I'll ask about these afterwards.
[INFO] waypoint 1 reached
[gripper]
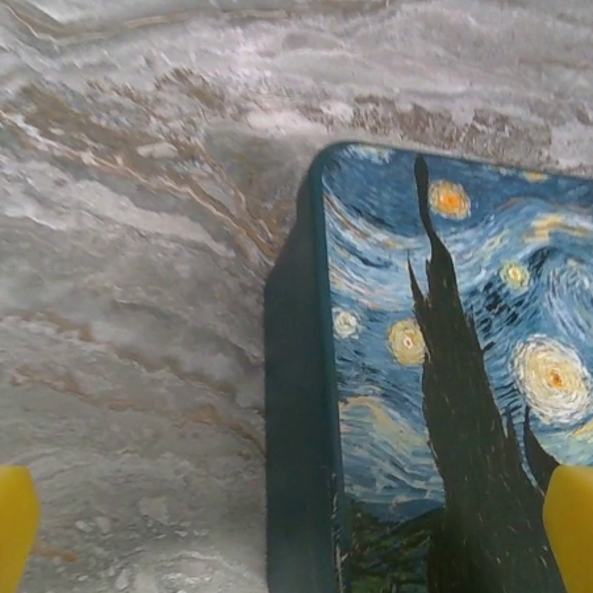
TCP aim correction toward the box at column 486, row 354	Right: 49 mm, up: 5 mm.
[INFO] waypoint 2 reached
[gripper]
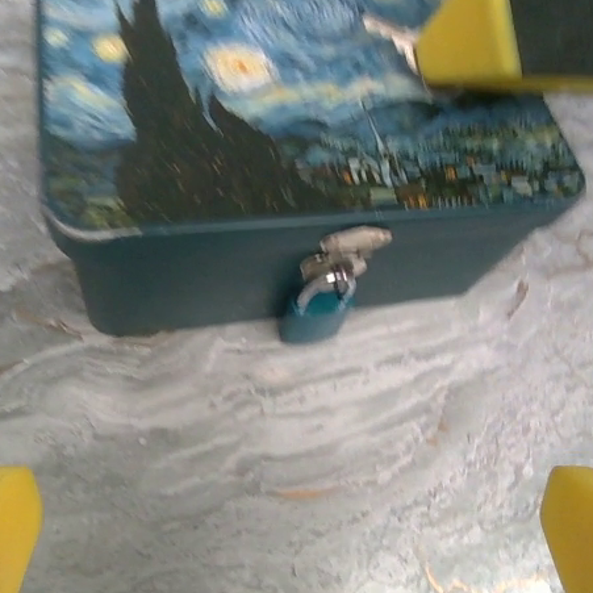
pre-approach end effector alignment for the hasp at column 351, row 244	Right: 19 mm, up: 19 mm.
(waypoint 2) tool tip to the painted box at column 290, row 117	114 mm.
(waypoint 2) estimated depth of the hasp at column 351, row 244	158 mm.
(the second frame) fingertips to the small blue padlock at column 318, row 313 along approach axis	98 mm.
